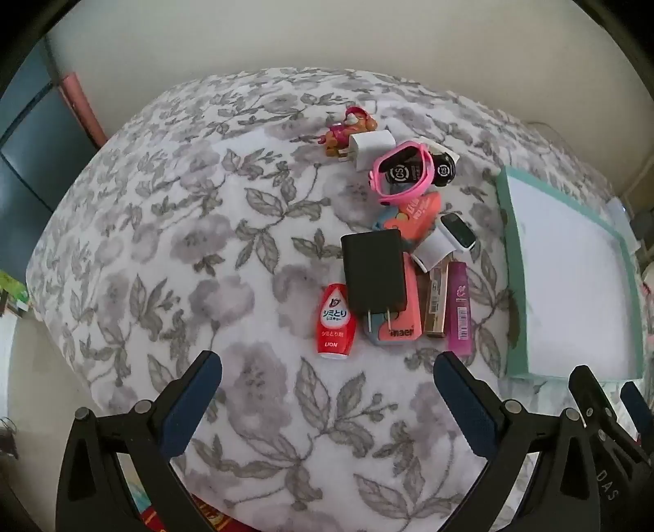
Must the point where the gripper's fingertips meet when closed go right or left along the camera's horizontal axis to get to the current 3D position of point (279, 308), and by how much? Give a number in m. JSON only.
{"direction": "left", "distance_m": 0.037}

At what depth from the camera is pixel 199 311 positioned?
7.92 inches

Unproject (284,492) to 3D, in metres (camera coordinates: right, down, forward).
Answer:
(-0.031, 0.159, 0.137)

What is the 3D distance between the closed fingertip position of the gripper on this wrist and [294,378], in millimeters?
63

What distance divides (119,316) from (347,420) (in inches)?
9.87

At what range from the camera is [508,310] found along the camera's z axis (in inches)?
7.27

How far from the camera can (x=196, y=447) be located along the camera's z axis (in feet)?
0.50

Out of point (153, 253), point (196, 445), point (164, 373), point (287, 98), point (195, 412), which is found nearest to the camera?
point (195, 412)

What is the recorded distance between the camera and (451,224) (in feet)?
0.56

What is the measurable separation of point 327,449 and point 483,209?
27.6cm

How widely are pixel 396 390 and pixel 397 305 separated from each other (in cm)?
6.8

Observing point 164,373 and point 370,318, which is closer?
point 370,318

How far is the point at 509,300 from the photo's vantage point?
0.614 feet

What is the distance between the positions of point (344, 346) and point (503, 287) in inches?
6.38

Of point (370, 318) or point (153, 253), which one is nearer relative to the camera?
point (370, 318)

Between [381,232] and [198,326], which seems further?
[198,326]

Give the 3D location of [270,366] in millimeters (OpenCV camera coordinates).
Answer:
(-42, 65, 180)

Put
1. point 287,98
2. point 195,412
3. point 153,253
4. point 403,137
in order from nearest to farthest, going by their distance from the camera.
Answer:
point 195,412 → point 153,253 → point 403,137 → point 287,98

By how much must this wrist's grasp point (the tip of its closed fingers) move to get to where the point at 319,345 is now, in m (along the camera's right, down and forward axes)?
(-0.004, 0.010, 0.041)

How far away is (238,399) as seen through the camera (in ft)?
0.56

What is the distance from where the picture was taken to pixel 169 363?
18.3 centimetres

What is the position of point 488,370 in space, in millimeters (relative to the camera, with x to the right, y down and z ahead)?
(135, 73, 167)

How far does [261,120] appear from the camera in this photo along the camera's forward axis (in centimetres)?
31.8

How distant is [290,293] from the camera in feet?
0.67

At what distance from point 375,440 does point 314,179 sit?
0.25 m

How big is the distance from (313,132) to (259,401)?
12.31 inches

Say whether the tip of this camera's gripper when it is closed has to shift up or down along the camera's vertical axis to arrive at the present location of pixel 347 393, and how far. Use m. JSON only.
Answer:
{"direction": "down", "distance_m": 0.047}
